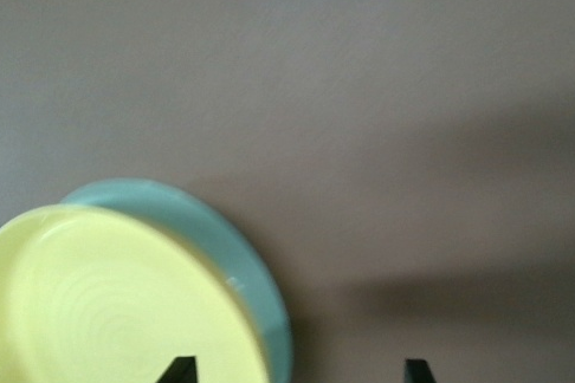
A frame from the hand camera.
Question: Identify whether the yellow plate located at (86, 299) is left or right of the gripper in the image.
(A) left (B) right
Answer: A

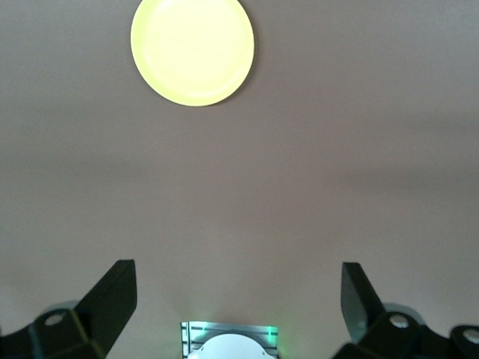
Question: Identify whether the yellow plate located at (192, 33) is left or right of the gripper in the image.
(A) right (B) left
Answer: B

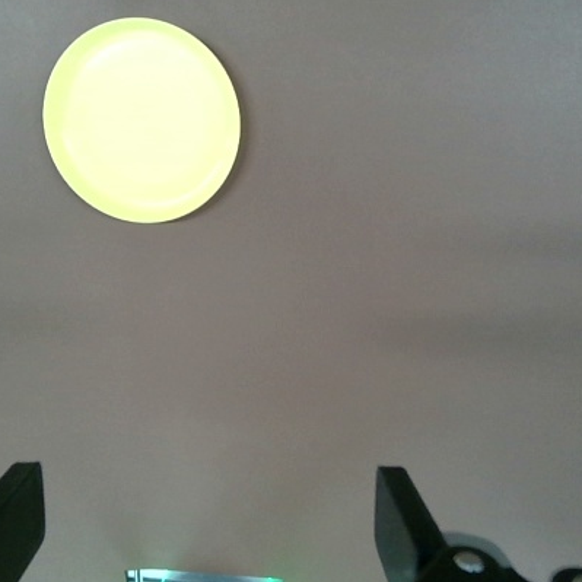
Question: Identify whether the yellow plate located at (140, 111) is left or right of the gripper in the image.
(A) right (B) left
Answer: B

